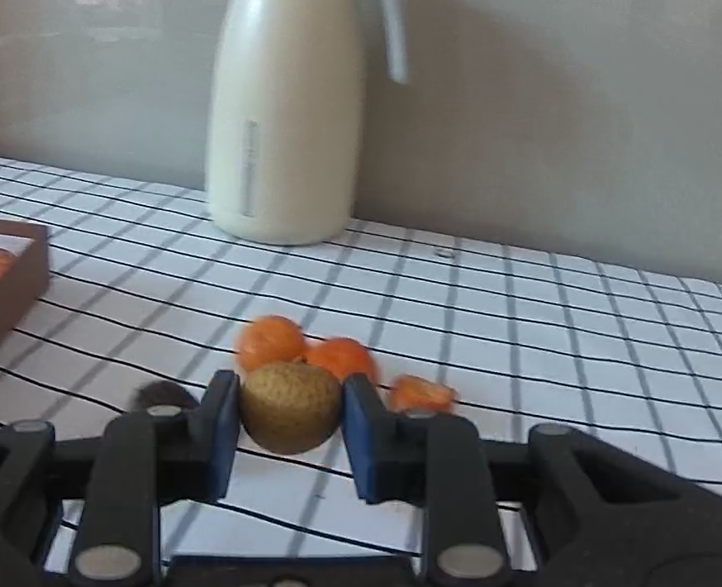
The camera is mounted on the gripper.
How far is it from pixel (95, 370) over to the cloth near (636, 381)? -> 34.9cm.
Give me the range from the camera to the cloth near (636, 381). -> 39.4cm.
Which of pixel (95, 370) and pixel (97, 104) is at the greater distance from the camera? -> Pixel (97, 104).
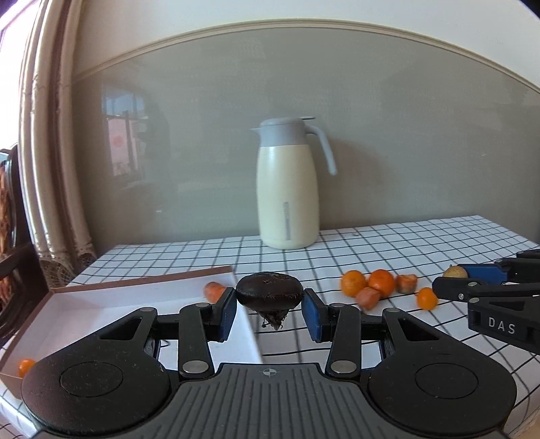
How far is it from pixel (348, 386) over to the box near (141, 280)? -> 37.3cm.
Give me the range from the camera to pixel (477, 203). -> 63.5cm.
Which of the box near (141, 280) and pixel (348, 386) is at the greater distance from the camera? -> The box near (141, 280).
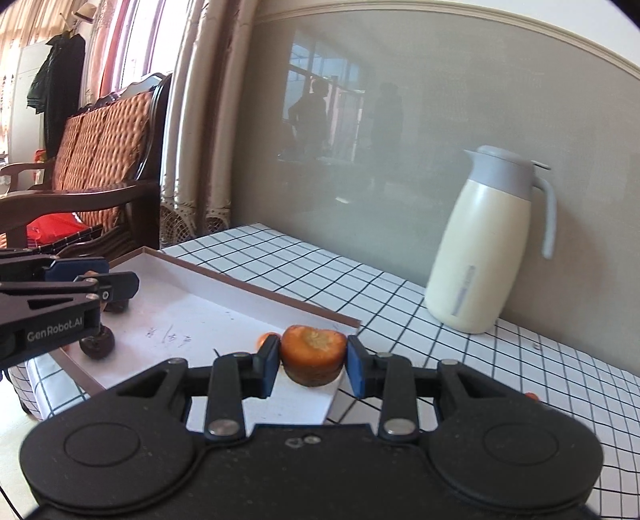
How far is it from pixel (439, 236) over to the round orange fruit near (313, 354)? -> 46.6cm.
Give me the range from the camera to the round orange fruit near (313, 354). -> 12.6cm.
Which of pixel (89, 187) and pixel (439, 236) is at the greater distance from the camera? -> Pixel (89, 187).
